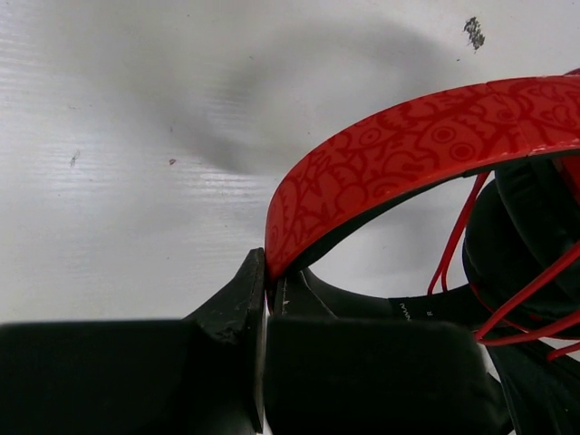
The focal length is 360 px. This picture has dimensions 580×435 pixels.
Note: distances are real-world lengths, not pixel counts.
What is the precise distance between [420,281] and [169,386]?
0.440m

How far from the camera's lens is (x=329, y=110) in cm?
23.4

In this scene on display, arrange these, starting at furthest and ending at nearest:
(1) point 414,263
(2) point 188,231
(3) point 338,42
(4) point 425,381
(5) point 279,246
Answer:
(1) point 414,263, (2) point 188,231, (3) point 338,42, (5) point 279,246, (4) point 425,381

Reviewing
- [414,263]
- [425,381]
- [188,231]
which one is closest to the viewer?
[425,381]

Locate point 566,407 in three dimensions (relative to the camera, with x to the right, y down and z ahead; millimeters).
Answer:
(145, 98, 185)

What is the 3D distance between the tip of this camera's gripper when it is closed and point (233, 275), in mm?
135

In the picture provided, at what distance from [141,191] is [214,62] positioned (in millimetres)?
82

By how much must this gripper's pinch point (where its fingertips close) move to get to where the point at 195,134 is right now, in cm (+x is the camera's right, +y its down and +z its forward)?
(-4.8, -6.5, 5.1)

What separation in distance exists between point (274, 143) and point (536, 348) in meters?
0.193

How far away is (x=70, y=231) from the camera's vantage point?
0.197 metres

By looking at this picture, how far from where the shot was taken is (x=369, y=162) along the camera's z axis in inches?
3.89

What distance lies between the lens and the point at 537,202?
14.2 cm

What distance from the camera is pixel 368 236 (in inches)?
13.11

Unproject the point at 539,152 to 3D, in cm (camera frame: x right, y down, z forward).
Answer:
(6.1, -1.7, 8.7)

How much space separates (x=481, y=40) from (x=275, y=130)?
0.578 ft

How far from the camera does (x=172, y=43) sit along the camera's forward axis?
170 millimetres

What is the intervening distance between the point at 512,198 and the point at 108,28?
0.190 m

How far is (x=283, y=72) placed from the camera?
0.673 ft

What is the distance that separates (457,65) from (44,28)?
0.854 feet

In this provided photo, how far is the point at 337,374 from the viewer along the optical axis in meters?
0.031

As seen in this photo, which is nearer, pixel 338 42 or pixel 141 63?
pixel 141 63

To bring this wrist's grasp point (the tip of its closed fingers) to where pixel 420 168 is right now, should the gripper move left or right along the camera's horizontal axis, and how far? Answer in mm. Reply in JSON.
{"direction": "right", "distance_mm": 40}

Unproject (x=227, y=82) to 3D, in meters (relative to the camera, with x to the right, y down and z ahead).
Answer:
(-0.034, -0.075, 0.193)

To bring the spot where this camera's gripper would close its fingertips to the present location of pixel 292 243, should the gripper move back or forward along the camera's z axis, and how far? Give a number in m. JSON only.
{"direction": "back", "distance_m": 0.043}

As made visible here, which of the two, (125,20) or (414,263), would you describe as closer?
(125,20)

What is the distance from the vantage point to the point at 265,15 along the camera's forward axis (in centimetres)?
18.3
